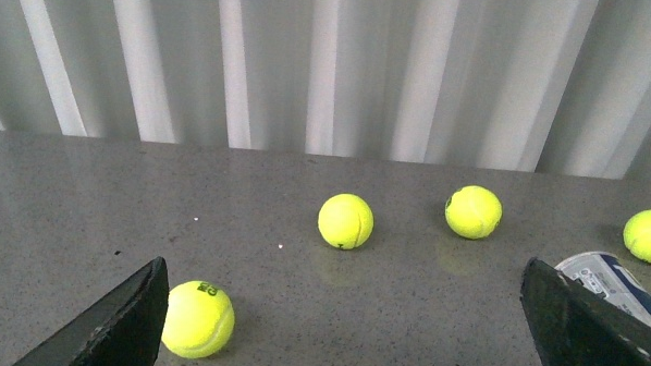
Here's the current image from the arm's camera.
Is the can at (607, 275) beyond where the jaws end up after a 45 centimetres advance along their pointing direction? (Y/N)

N.

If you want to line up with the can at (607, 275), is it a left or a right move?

Right.

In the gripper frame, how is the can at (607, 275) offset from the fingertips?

Right 27.3 centimetres, down 19.9 centimetres, forward 22.4 centimetres.

